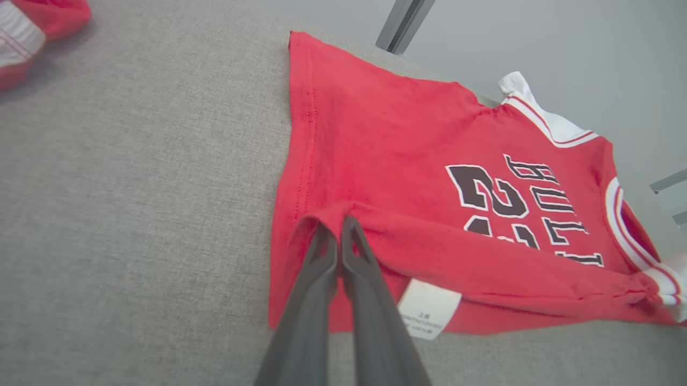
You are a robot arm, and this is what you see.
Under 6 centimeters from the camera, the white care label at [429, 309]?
no
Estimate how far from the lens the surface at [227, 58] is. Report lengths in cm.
Estimated at 20.4 centimeters.
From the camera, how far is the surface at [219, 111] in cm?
About 17.3 centimeters from the camera.
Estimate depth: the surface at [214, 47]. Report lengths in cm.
Estimated at 20.6 centimeters.
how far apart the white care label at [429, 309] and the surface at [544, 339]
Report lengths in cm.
Best guess: 11.3 centimeters.
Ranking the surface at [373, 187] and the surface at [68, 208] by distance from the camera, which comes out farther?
The surface at [373, 187] is deeper.
